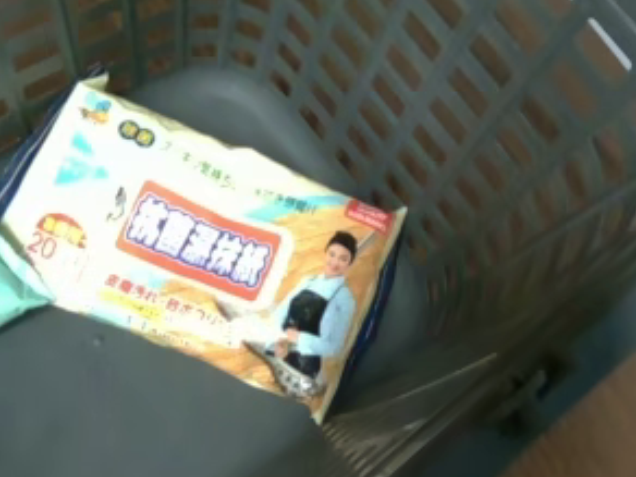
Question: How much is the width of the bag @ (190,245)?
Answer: Around 11.7 centimetres, I'd say.

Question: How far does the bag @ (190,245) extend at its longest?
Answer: My estimate is 21.0 centimetres.

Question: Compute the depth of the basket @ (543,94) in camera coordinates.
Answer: Around 30.4 centimetres.

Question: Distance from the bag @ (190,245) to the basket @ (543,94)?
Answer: I'd say 20.2 centimetres.

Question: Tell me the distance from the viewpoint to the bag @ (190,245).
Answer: The camera is 39.3 centimetres from the bag @ (190,245).

